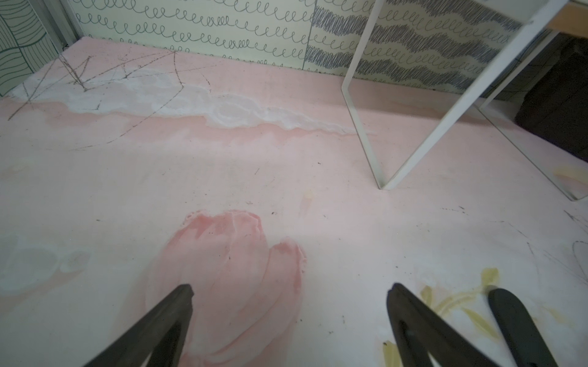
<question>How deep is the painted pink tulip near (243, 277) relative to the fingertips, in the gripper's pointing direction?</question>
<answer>4.2 centimetres in the pointing direction.</answer>
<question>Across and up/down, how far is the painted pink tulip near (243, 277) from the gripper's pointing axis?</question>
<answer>You'd move 3.4 centimetres left and 4.1 centimetres down.</answer>
